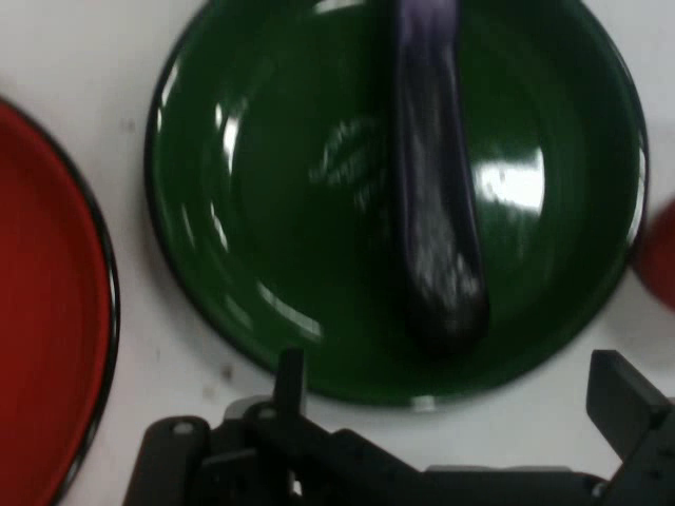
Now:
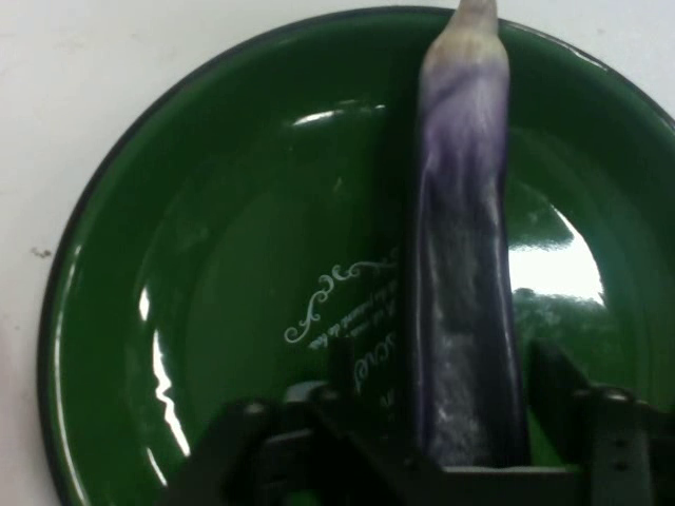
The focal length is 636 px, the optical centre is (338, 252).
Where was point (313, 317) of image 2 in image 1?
[328, 160]
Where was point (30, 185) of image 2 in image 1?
[109, 73]
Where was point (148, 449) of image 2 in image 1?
[218, 246]
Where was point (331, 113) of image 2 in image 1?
[330, 6]
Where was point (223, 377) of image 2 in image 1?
[265, 201]
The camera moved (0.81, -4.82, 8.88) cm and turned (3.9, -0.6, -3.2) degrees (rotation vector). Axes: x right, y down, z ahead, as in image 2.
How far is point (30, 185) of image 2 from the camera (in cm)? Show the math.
Same point in image 1: (109, 73)
Lens distortion: small
Without the rotation = (109, 73) rotated by (-3.9, 0.6, 3.2) degrees = (129, 107)
Parallax in x = 129 - 30 = 99 px
Pixels from centre = 129 - 338 = -209 px
Depth = (focal length * move right - pixels from centre * move ahead) / parallax = (636 * 0.81 - (-209) * 8.88) / 99 = (515.16 - (-1855.92)) / 99 = 2371.08 / 99 = 24.0 cm
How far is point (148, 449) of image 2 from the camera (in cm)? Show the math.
Same point in image 1: (218, 246)
Lens distortion: small
Without the rotation = (218, 246) rotated by (-3.9, 0.6, 3.2) degrees = (224, 283)
Parallax in y = 283 - 449 = -166 px
Pixels from centre = 283 - 252 = 31 px
Depth = (focal length * move down - pixels from centre * move ahead) / parallax = (636 * (-4.82) - 31 * 8.88) / (-166) = (-3065.52 - 275.28) / (-166) = -3340.8 / (-166) = 20.1 cm
